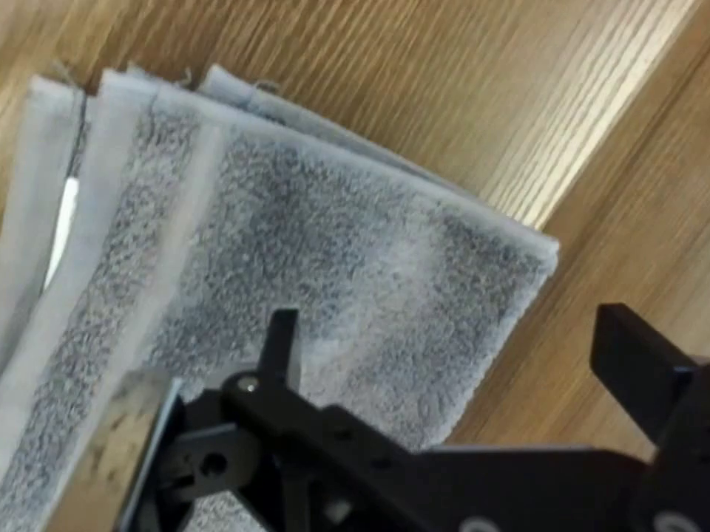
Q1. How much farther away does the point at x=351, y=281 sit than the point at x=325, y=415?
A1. Approx. 10.5 cm

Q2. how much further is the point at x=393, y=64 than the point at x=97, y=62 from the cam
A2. Approx. 2.5 cm

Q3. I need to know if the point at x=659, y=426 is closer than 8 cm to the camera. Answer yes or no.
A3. No

